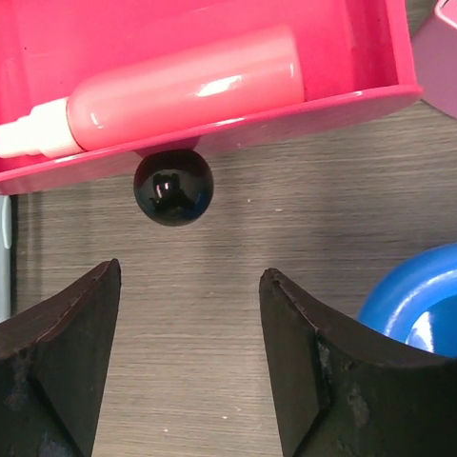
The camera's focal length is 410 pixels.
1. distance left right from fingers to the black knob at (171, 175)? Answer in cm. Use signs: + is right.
-0.6
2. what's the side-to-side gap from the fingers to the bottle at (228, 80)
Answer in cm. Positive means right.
+1.4
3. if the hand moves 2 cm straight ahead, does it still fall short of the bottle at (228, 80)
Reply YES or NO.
YES
